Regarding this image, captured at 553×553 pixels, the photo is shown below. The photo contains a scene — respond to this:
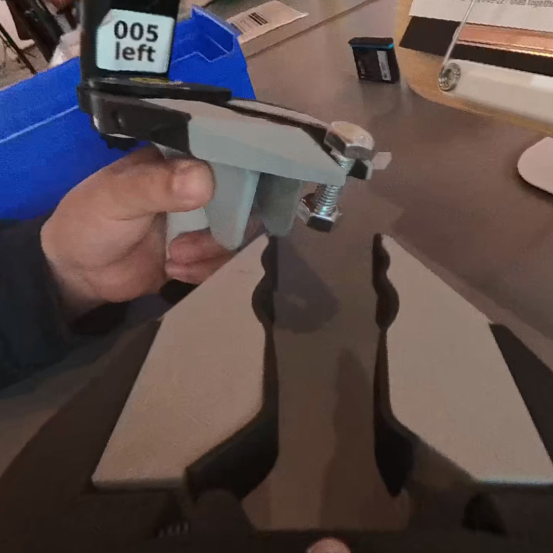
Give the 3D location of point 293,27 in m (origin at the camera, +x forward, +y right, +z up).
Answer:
(0.669, 0.033, 0.397)

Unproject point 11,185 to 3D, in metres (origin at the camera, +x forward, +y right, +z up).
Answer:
(0.341, -0.193, 0.068)

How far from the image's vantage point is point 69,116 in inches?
12.66

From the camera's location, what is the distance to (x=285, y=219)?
0.209 meters

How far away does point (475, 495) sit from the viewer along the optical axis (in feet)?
0.194

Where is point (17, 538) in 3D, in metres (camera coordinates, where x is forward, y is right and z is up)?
(0.060, -0.034, -0.035)

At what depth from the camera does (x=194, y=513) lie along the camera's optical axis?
64mm

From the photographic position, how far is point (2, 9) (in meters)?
5.244

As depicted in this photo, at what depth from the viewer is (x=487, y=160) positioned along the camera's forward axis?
0.903 feet

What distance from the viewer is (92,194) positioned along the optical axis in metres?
0.224

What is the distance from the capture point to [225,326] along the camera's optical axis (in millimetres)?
95

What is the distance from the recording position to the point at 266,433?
0.237ft
